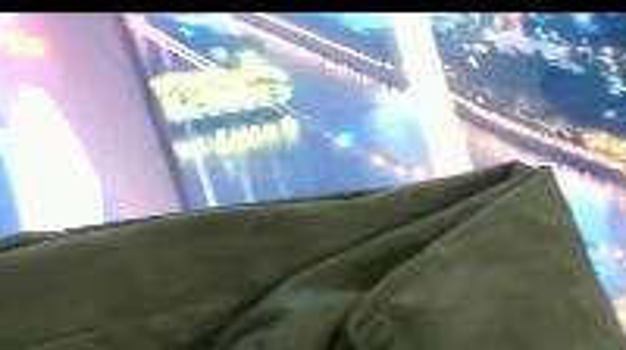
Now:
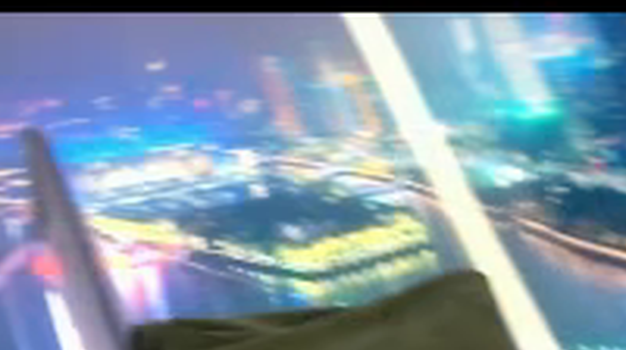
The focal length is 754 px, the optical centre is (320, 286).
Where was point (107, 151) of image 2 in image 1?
out of view
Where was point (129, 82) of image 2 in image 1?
out of view
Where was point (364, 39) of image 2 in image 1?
out of view
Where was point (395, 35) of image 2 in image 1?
out of view
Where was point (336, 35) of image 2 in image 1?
out of view
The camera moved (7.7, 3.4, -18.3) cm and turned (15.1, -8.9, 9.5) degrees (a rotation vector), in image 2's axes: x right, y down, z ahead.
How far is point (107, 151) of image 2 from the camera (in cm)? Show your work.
Same point in image 1: out of view, so can't triangulate
Depth ≈ 70.1 cm
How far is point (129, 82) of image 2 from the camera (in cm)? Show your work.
Same point in image 1: out of view, so can't triangulate
Depth ≈ 75.1 cm
